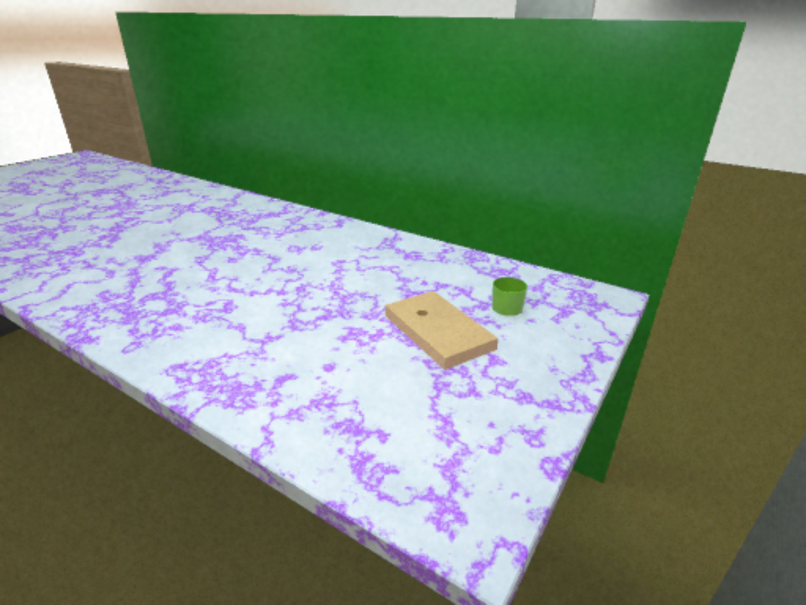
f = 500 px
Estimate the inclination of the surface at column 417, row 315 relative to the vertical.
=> 87 deg.
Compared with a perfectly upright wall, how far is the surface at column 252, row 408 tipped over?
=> 90 deg.
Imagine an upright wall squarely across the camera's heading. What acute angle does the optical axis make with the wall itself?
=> 60 deg.
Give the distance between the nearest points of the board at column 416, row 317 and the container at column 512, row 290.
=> 6.3 cm.
